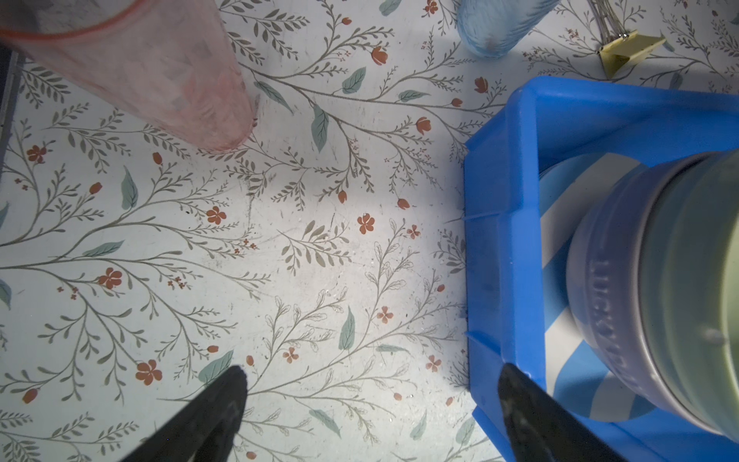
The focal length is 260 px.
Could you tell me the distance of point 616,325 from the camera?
147mm

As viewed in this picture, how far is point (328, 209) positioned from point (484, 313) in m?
0.15

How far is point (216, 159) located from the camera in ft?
0.73

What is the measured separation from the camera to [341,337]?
229 mm

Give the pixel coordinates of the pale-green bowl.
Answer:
[696, 280]

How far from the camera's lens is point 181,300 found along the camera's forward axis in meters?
0.21

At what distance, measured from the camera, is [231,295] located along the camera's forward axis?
0.22m

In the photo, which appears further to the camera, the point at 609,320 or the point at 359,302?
the point at 359,302

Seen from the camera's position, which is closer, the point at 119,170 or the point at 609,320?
the point at 609,320

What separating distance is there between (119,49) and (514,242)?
19.9 cm

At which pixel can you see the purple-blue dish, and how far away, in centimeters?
(600, 296), 15.4 centimeters

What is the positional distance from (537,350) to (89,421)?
324mm

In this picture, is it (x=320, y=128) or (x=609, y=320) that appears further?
(x=320, y=128)

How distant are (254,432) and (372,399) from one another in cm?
10.1

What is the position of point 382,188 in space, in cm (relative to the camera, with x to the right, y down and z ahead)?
(1.1, -3.7, 24.2)

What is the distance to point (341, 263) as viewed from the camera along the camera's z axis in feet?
0.76

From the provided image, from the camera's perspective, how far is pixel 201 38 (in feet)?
0.41

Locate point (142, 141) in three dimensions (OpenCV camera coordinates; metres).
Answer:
(-0.188, -0.070, 0.214)

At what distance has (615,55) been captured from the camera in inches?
10.74
